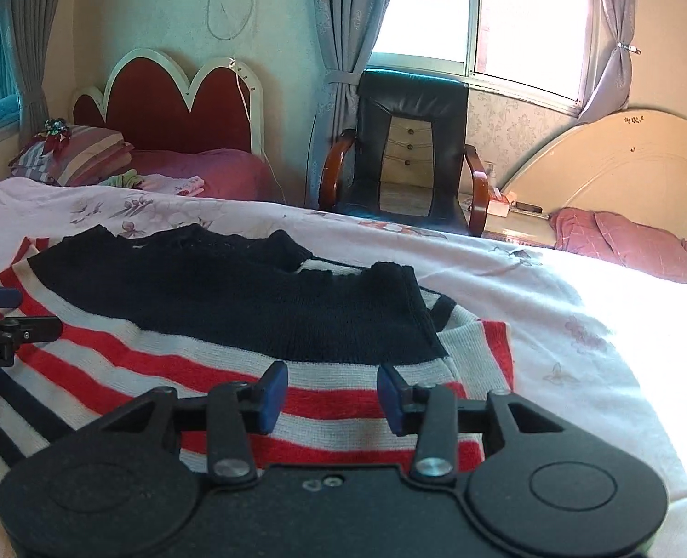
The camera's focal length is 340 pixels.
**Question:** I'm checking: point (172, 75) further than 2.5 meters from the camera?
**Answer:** No

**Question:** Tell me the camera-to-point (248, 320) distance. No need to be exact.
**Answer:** 0.2 meters

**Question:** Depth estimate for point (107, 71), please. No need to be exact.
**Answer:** 1.4 meters

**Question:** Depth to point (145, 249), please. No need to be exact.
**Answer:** 0.3 meters

